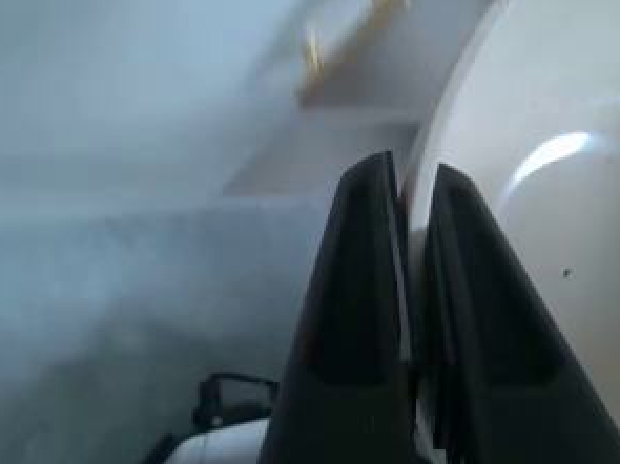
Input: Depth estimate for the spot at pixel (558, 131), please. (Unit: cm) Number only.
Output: 15.3
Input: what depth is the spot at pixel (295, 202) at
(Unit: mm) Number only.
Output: 1036
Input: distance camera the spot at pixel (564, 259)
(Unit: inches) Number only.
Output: 6.1
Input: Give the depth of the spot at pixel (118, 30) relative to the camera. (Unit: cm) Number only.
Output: 36.9
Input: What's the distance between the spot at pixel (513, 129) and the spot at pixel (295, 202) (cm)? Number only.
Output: 89.4
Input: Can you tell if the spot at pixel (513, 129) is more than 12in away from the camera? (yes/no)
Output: no
